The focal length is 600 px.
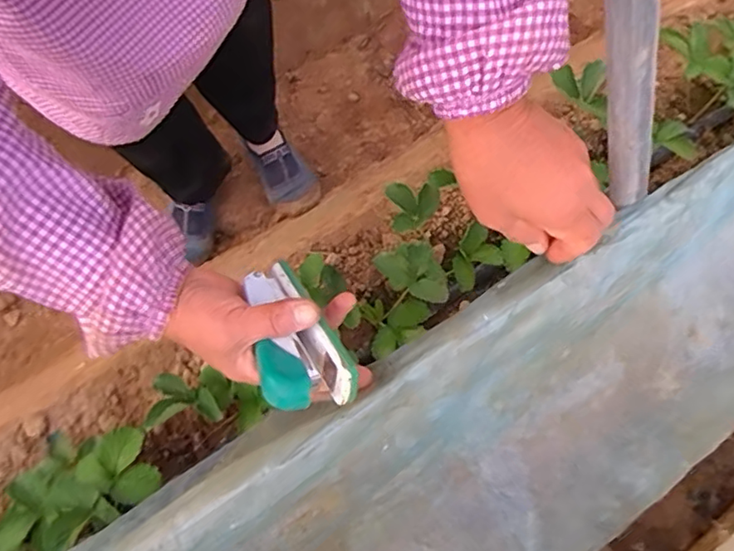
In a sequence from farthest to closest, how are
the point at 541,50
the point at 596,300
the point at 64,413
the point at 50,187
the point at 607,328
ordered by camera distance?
the point at 64,413
the point at 607,328
the point at 596,300
the point at 50,187
the point at 541,50

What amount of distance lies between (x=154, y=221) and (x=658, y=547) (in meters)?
0.671

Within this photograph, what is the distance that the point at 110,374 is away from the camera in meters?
0.770

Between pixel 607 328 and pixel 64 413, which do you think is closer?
pixel 607 328

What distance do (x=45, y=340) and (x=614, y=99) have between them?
3.395 ft

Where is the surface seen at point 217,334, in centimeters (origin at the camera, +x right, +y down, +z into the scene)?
(-9.8, 3.8, 39.1)

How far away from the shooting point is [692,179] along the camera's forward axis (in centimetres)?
43.0

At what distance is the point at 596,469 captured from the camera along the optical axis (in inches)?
22.20

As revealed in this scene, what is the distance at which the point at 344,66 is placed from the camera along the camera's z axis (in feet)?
3.835

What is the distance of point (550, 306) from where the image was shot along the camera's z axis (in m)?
0.421

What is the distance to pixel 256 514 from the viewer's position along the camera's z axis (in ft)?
1.335

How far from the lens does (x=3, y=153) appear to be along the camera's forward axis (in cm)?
34.6

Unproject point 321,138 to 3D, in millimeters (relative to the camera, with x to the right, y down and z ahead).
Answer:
(-85, -260, 1131)

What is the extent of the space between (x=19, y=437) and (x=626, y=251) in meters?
0.729

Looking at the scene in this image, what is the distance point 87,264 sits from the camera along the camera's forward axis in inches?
14.91

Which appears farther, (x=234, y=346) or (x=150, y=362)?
(x=150, y=362)

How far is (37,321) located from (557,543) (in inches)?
37.16

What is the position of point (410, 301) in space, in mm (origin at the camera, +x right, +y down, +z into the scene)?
(53, 32, 731)

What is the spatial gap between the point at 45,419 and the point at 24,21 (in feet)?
1.537

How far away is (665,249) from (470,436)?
238 millimetres

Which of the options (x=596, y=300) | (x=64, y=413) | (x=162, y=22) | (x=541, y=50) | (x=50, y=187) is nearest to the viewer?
(x=541, y=50)

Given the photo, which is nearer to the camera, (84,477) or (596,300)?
(596,300)

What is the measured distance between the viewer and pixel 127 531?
407 millimetres
